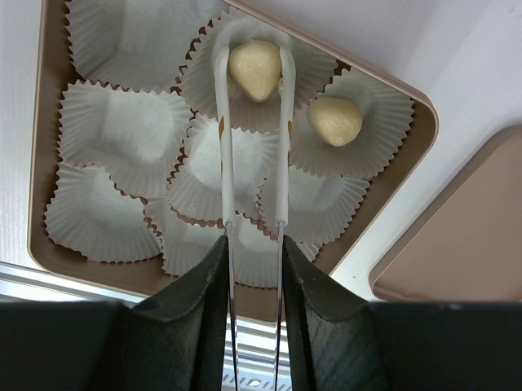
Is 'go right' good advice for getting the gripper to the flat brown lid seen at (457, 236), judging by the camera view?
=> yes
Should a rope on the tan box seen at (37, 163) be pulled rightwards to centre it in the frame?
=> yes
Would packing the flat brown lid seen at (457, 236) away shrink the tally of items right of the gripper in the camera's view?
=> yes
